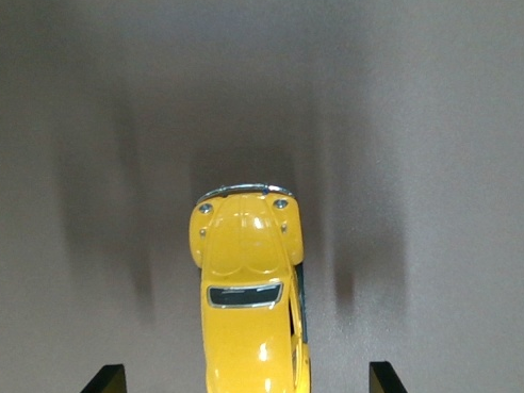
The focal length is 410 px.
fingertip-to-car located at (250, 312) distance: 0.036 m.
